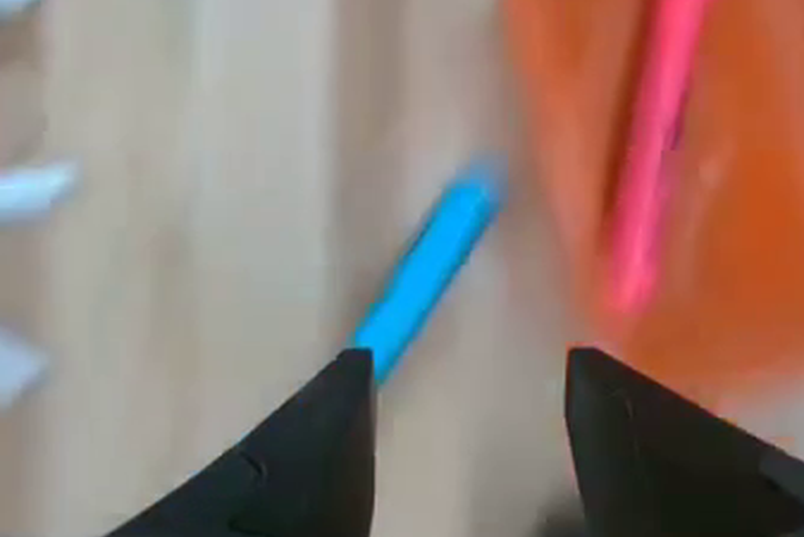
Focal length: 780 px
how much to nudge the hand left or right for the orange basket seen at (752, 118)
right by 11.2 centimeters
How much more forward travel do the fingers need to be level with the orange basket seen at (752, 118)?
16.9 centimeters
